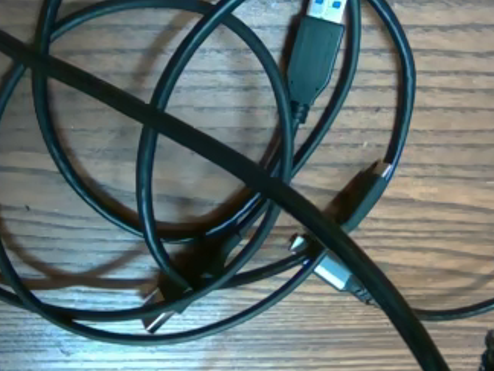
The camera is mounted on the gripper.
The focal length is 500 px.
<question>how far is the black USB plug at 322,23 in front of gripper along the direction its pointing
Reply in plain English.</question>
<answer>Looking down the gripper's axis, the fingertips are behind the black USB plug at 322,23 by 10.3 cm.</answer>
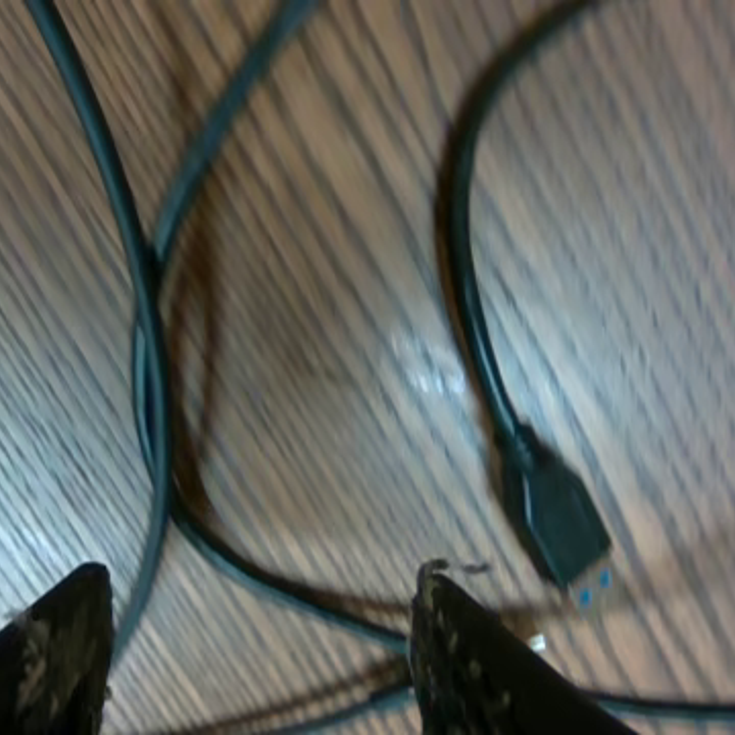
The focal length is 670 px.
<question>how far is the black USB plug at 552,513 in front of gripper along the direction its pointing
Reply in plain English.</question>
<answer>Looking down the gripper's axis, the fingertips are behind the black USB plug at 552,513 by 4.3 cm.</answer>
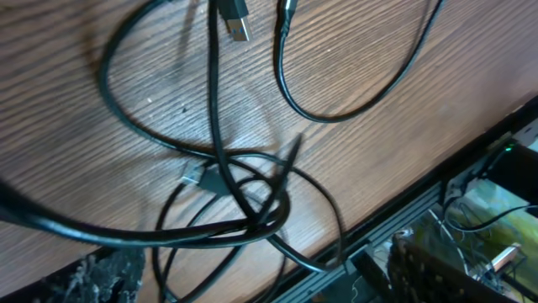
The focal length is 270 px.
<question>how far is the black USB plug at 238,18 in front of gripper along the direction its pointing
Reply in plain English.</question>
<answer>Looking down the gripper's axis, the fingertips are behind the black USB plug at 238,18 by 9.8 cm.</answer>
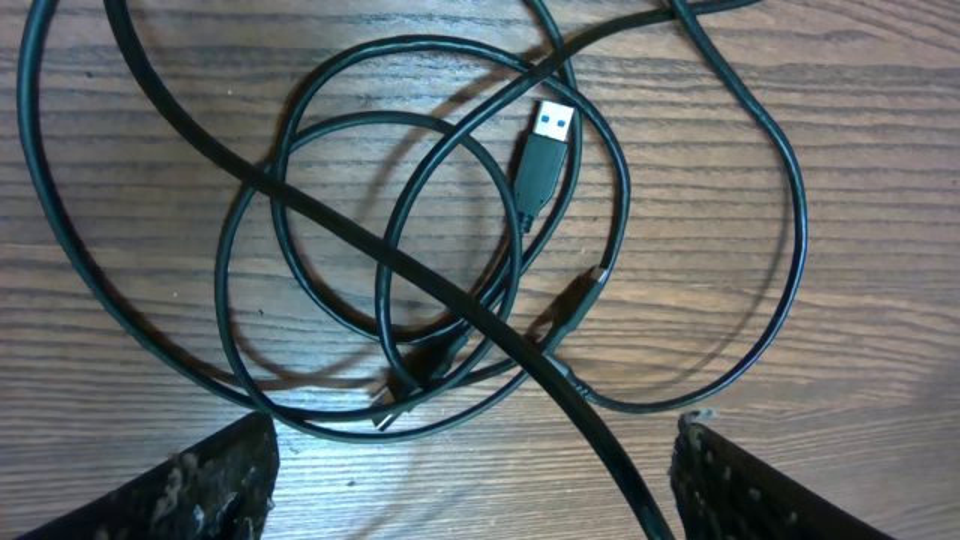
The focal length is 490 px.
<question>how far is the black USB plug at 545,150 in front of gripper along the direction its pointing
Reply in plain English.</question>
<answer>Looking down the gripper's axis, the fingertips are behind the black USB plug at 545,150 by 10.7 cm.</answer>
